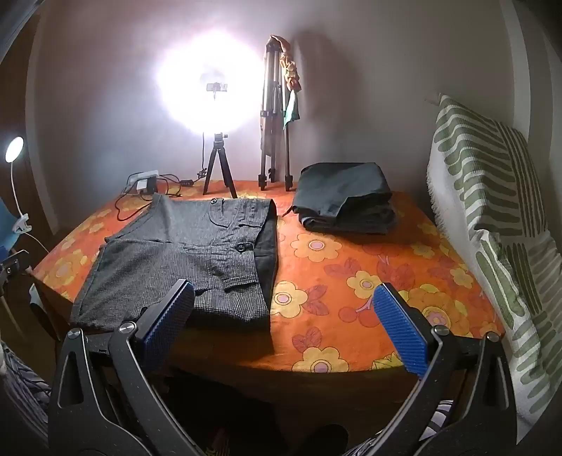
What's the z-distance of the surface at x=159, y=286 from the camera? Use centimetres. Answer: 30.1 cm, roughly.
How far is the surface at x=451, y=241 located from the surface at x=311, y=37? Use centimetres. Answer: Somewhere around 78.0 cm.
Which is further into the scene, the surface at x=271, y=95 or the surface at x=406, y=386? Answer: It would be the surface at x=271, y=95.
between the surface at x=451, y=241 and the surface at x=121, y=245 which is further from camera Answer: The surface at x=451, y=241 is further away.
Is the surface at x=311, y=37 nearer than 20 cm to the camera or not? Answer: no
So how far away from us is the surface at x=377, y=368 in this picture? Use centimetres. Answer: Maybe 21.5 cm.
